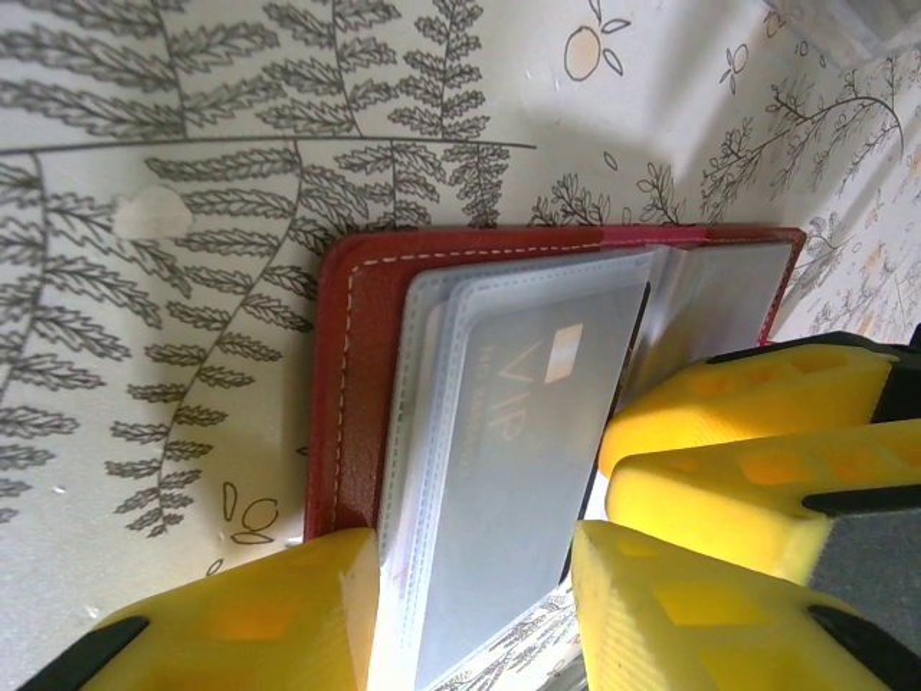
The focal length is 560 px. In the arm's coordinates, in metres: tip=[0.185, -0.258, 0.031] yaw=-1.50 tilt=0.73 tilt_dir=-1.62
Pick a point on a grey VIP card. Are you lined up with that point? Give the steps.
Grey VIP card: pixel (533, 418)
Going straight down, the gripper lands at: (444, 523)
Error right in the picture: about 0.022 m
Error up in the picture: about 0.011 m
Picture right, in the arm's axes = (cos(yaw), sin(yaw)) = (cos(-1.50), sin(-1.50)) = (0.071, -0.997)
Picture up, in the arm's axes = (-sin(yaw), cos(yaw)) = (0.997, 0.071)
Move = error right * picture right + error up * picture up = 0.022 * (0.071, -0.997) + 0.011 * (0.997, 0.071) = (0.013, -0.021) m
Goal = tip + move = (0.185, -0.258) + (0.013, -0.021) = (0.198, -0.279) m
Distance to move = sqrt(0.013^2 + (-0.021)^2) = 0.025 m
Lined up (within 0.02 m)? 0.025 >= 0.02, so no
